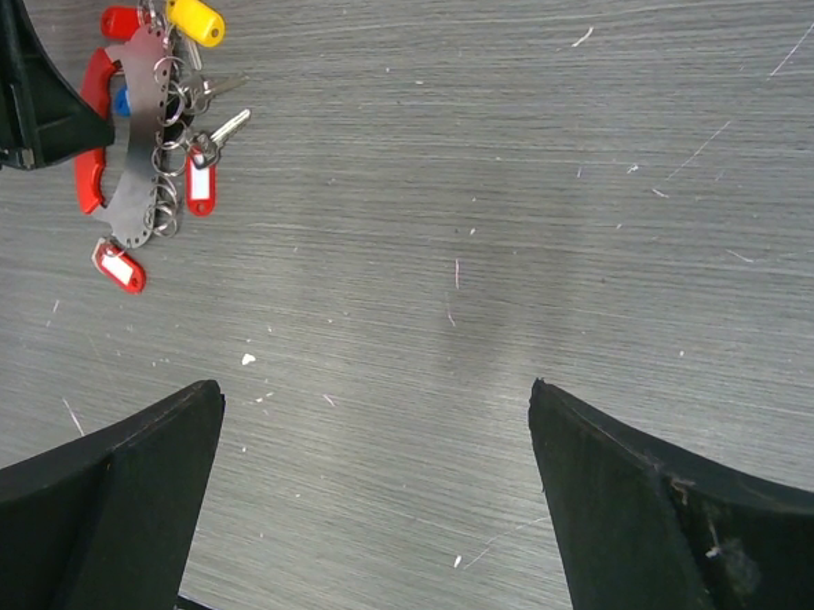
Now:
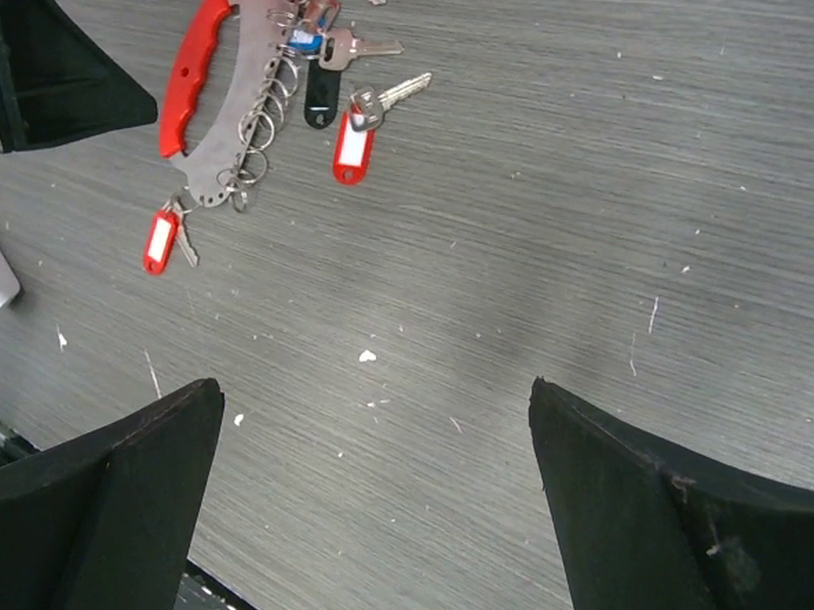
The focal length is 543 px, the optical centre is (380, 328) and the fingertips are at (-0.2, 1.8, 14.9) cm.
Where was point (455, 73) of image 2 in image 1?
[269, 106]
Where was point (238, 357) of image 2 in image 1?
[144, 384]
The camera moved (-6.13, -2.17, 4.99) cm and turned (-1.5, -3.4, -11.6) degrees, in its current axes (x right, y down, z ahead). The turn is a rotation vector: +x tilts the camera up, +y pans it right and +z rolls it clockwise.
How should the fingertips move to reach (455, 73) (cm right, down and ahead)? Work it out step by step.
In image 1: (269, 106)
Lens distortion: small
With the camera's turn undone = (269, 106) rotated by (1.5, 3.4, 11.6) degrees = (349, 76)
Disparity in x = 349 - 455 = -106 px
Pixels from centre = 349 - 380 = -31 px
Depth = (focal length * move right - pixels from centre * move ahead) / disparity = (543 * (-6.13) - (-31) * 4.99) / (-106) = (-3328.59 - (-154.69)) / (-106) = -3173.9 / (-106) = 29.9 cm
Right of the camera = (x - centre x) * depth / focal length = (455 - 380) * 29.9 / 543 = 4.1 cm
Down from the camera = (y - centre y) * depth / focal length = (73 - 328) * 29.9 / 543 = -14.0 cm
From the fingertips = (right, down, depth) - fingertips = (4.1, -14.0, 29.9) - (-0.2, 1.8, 14.9) = (4.3, -15.8, 15.0) cm
Between the fingers? no
